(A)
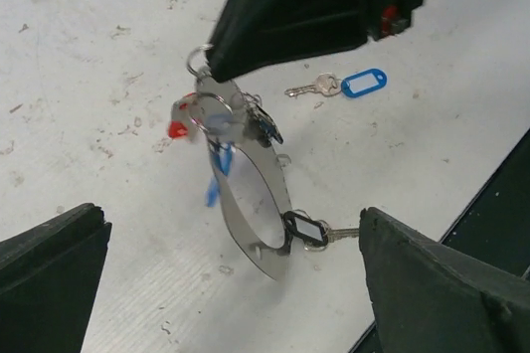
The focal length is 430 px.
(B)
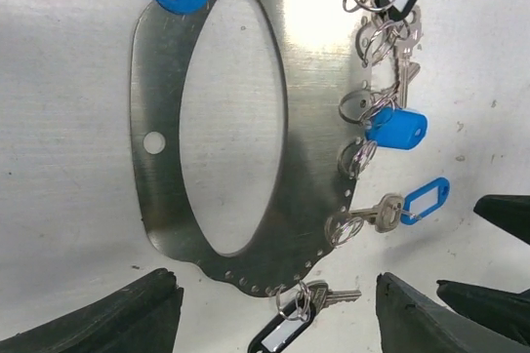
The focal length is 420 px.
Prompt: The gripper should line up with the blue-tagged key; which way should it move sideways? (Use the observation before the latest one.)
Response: Right.

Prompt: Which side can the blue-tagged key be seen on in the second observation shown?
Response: Right.

